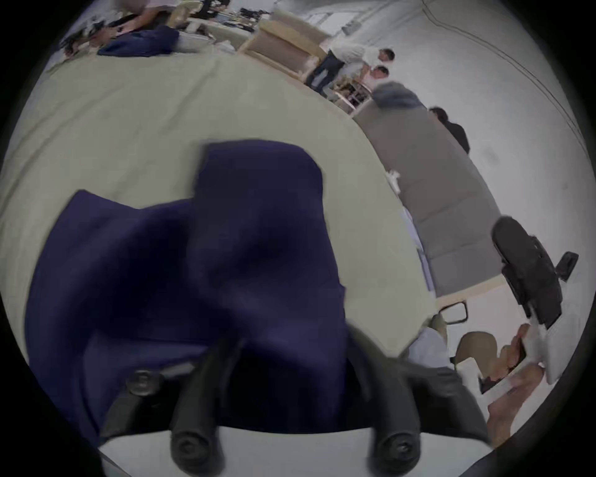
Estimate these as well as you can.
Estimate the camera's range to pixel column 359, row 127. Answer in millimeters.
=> 859 millimeters.
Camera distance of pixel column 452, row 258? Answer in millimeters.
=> 492 millimeters.
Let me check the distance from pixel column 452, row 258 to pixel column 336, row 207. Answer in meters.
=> 0.560 meters.
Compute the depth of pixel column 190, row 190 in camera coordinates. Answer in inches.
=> 5.9 inches.
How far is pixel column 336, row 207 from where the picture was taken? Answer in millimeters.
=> 301 millimeters.
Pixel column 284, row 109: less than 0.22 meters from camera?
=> No.
